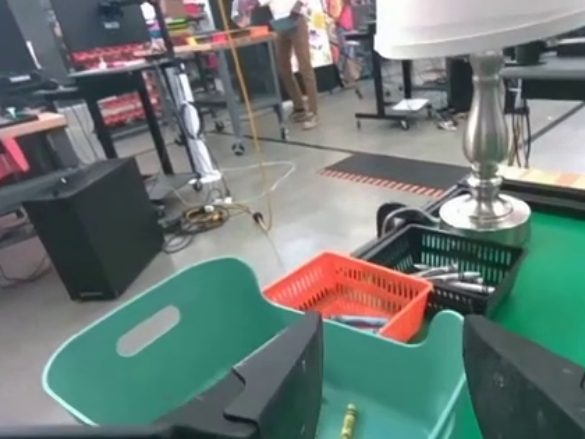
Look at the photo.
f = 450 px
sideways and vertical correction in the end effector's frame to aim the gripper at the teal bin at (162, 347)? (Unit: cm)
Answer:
left by 17.9 cm / down by 15.6 cm
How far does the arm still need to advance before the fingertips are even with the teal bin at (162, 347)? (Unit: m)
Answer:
about 0.246 m
